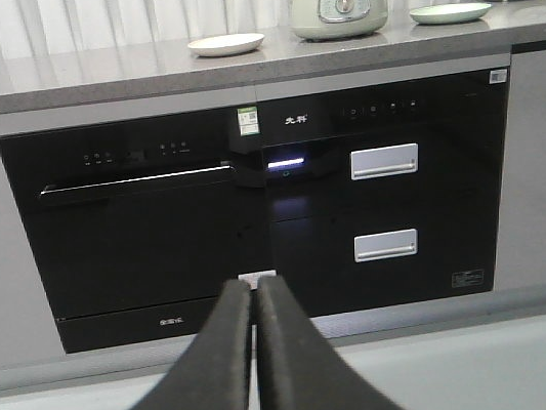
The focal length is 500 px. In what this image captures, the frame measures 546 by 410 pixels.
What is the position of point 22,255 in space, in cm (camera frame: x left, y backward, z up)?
(60.3, -122.5, -12.2)

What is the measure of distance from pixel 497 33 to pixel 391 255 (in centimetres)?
58.7

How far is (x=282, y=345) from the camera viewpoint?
89 mm

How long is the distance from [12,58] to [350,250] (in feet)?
4.056

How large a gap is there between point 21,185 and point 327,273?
782 millimetres

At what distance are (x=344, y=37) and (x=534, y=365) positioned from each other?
0.940m

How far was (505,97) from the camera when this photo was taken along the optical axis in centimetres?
121.5

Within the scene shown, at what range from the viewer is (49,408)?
4.432 ft

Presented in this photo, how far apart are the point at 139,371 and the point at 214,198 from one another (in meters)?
0.566

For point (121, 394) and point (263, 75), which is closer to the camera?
point (263, 75)

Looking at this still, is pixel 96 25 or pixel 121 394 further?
pixel 96 25

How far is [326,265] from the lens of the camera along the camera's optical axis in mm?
1361

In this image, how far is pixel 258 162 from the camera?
120.9cm

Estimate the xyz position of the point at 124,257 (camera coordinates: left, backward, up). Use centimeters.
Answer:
(36.7, -126.5, -13.1)

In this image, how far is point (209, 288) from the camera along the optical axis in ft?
4.401

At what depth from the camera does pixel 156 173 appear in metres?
1.189

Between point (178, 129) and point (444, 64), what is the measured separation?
611 mm

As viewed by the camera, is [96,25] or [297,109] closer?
[297,109]

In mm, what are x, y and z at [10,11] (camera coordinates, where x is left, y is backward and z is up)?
(824, -1574, 608)

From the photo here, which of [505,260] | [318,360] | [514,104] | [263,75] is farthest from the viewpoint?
[505,260]

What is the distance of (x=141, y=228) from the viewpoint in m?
1.237

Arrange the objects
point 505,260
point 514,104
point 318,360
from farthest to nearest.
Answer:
point 505,260, point 514,104, point 318,360

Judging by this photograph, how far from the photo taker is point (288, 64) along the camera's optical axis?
43.61 inches
